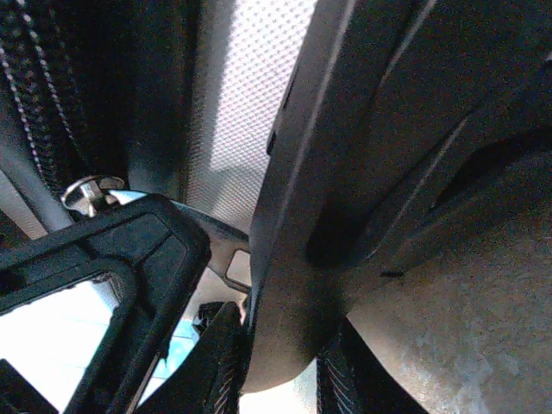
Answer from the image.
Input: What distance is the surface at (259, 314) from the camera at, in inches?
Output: Around 2.7 in.
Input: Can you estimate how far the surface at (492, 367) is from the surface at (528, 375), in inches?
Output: Around 0.4 in.
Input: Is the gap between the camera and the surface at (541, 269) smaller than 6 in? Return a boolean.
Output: True
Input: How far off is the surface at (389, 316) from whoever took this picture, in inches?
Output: Around 5.5 in.
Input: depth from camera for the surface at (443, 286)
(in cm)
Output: Around 11.2 cm.
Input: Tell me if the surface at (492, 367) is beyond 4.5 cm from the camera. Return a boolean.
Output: True
